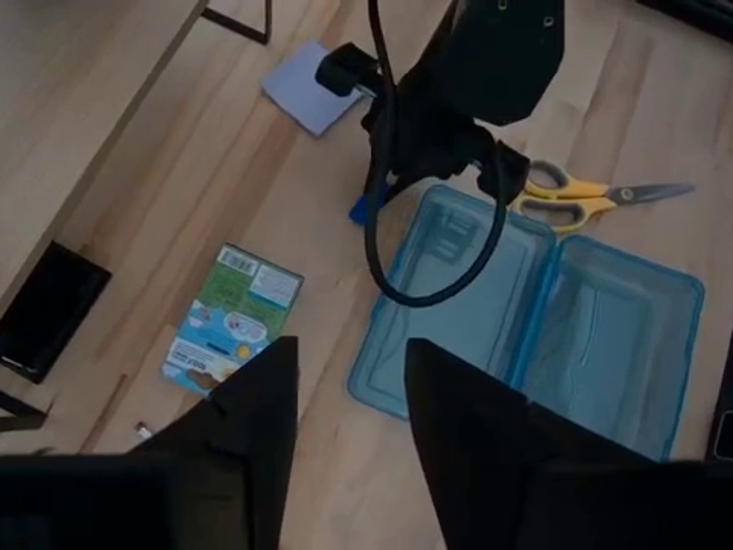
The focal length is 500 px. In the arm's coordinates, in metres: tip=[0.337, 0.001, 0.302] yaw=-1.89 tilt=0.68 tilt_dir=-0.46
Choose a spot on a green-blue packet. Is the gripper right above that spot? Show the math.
Green-blue packet: pixel (234, 318)
Spot straight below the gripper: (285, 425)
Error right in the image ≈ -0.044 m
Error up in the image ≈ 0.078 m
Image right, in the arm's axes = (cos(yaw), sin(yaw)) = (cos(-1.89), sin(-1.89)) = (-0.314, -0.949)
Image up, in the arm's axes = (-sin(yaw), cos(yaw)) = (0.949, -0.314)
Move = error right · image right + error up · image up = -0.044 · (-0.314, -0.949) + 0.078 · (0.949, -0.314) = (0.088, 0.017) m
New position = tip + move = (0.337, 0.001) + (0.088, 0.017) = (0.425, 0.018) m
Distance to move = √(0.088² + 0.017²) = 0.090 m
Lined up (within 0.02 m)? 0.090 ≥ 0.02, so no
